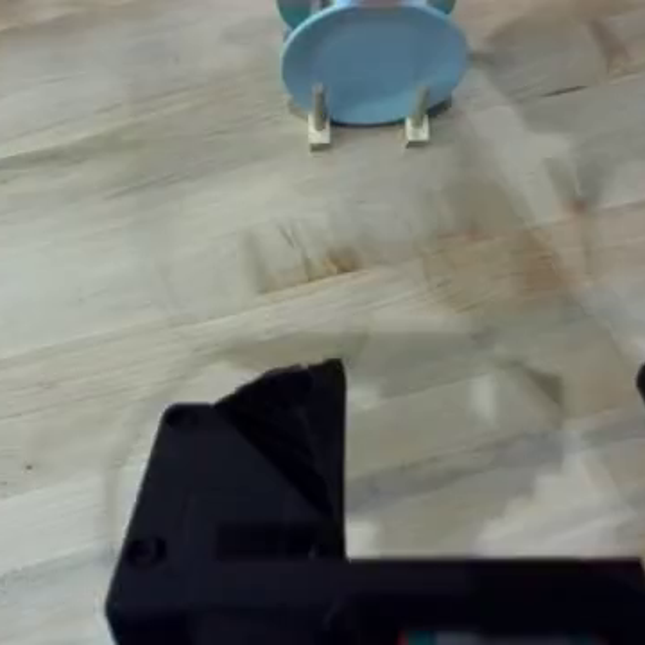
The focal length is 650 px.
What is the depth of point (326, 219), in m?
0.458
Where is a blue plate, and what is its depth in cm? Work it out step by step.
Pixel: (377, 52)
Endpoints: (282, 69), (466, 59)
Size in the image = sqrt((466 - 282)**2 + (69 - 59)**2) = 184 px
Physical size ~ 11.2 cm
Distance = focal length * physical size / size in the image = 650 * 11.2 / 184 = 39.6 cm
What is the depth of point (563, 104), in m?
0.469
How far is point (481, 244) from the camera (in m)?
0.459
